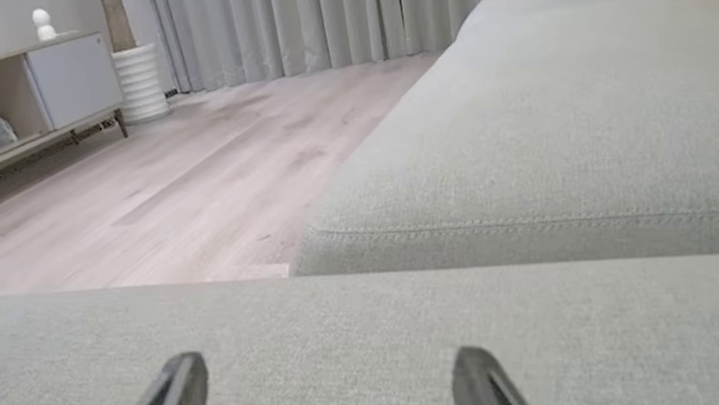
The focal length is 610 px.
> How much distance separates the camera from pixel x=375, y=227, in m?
approximately 0.528 m
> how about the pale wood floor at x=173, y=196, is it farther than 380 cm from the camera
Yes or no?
no
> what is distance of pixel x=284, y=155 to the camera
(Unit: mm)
approximately 2097 mm
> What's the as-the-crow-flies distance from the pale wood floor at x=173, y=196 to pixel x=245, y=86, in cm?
approximately 191.8 cm
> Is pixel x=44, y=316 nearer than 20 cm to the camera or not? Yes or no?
no
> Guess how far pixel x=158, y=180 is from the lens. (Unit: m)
approximately 2.133 m
